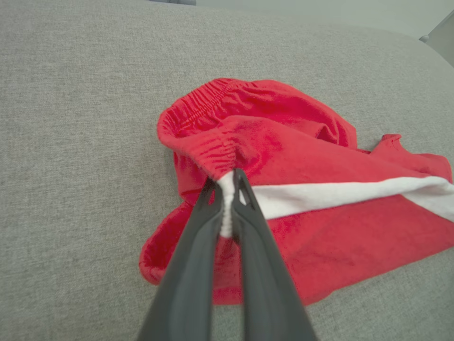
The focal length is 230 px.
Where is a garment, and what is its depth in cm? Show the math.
Location: (368, 223)
Edges: (309, 303), (335, 112)
Apparent size = √((335 - 309)² + (303 - 112)²) = 193 px
True size ≈ 13.9 cm
Depth = focal length · true size / apparent size = 230 · 13.9 / 193 = 16.6 cm
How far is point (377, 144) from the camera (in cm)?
22.5
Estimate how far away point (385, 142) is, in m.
0.220
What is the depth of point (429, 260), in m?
0.187
